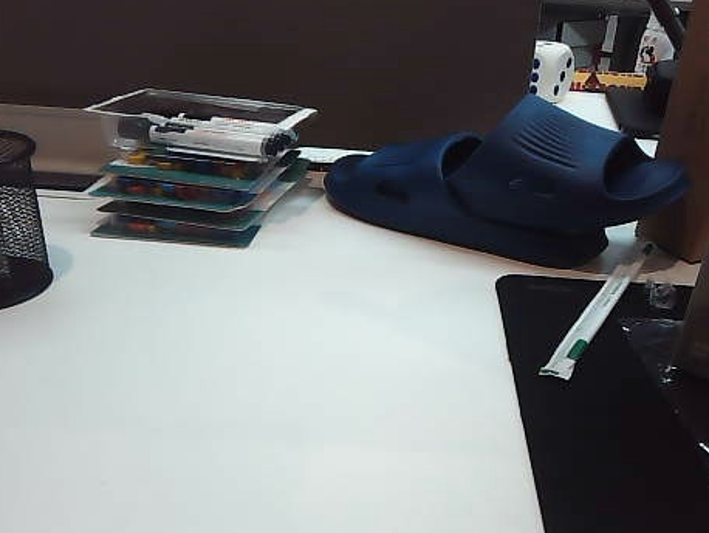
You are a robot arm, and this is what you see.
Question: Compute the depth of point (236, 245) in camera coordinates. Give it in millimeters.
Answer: 592 mm

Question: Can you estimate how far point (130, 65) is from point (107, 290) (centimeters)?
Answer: 34.0 cm

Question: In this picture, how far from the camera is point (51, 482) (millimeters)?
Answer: 336 mm

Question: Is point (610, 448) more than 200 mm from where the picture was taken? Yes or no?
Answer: Yes

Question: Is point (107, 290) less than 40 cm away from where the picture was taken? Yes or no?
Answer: No

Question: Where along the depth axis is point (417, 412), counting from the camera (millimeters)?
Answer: 387 mm

